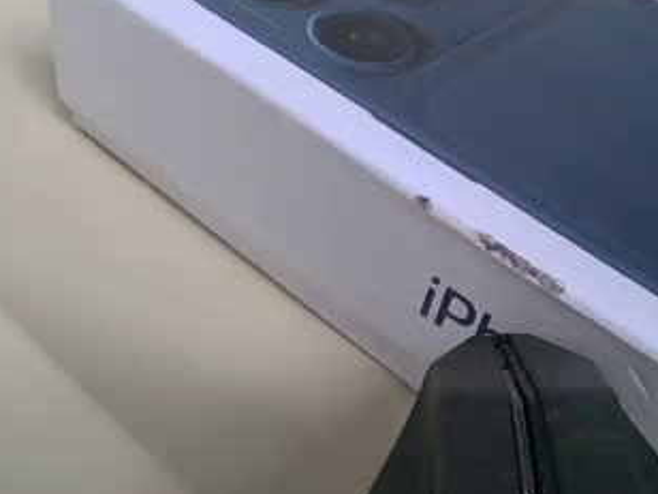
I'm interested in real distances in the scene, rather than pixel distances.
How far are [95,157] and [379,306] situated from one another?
2.39 inches

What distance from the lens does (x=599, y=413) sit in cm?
7.2

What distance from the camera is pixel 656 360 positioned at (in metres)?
0.086

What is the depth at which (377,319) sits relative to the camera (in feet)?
0.375

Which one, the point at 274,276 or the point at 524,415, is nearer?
the point at 524,415

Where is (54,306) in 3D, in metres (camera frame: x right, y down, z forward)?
(-0.037, 0.008, 0.120)

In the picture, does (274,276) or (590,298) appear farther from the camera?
(274,276)

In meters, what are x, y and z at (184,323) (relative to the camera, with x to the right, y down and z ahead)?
(-0.020, 0.011, 0.123)

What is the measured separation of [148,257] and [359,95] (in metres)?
0.042

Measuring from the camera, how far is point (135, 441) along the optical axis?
0.348ft

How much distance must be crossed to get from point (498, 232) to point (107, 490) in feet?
0.178

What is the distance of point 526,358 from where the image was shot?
0.275ft

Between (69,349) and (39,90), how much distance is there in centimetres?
6.0

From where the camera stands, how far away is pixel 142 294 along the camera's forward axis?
0.411ft

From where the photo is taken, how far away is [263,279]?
0.135 m

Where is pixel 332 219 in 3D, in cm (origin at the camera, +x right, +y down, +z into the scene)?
(0.1, -0.3, 11.0)

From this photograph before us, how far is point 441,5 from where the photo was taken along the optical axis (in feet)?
0.454

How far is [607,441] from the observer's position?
0.225 feet

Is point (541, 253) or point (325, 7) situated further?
point (325, 7)

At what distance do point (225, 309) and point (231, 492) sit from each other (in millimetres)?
31

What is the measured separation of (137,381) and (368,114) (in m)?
0.046
